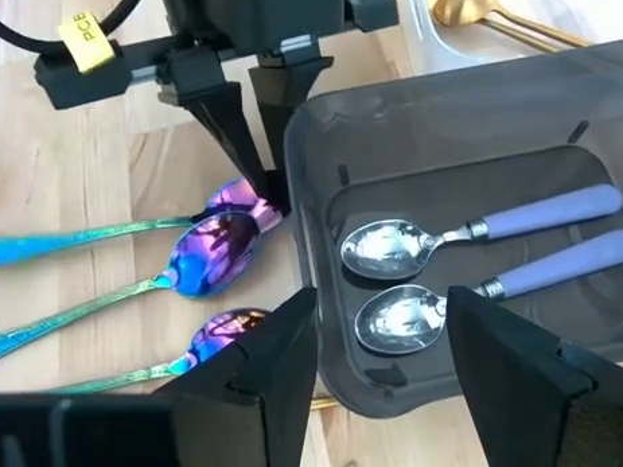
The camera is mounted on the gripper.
left or right to line up w/ the dark grey tray near column 620, row 92?
right

How far ahead of the fingertips is the dark grey tray near column 620, row 92, measured along the gripper's pointing direction in cm? Just the number.
14.0

